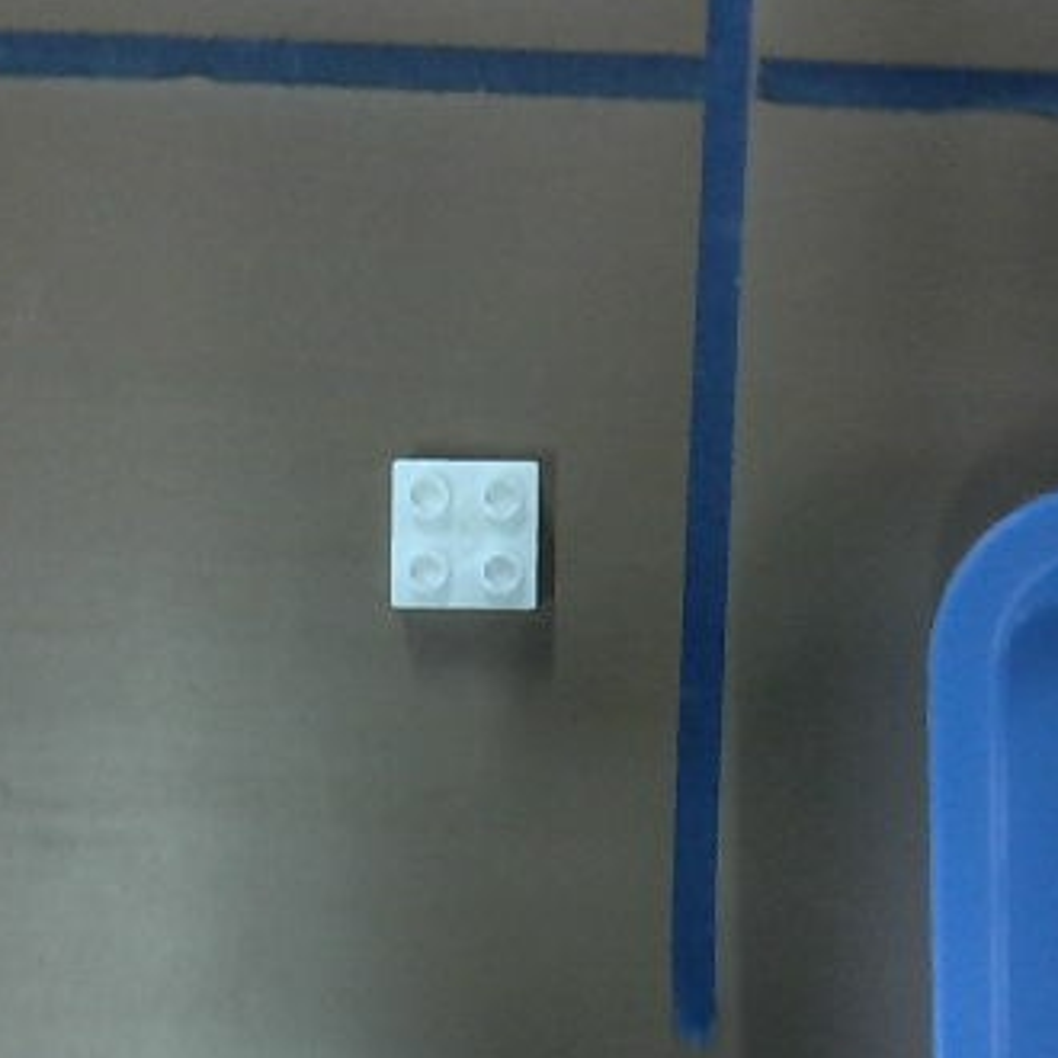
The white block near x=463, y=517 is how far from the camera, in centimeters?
32.6 cm
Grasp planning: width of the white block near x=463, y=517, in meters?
0.032 m
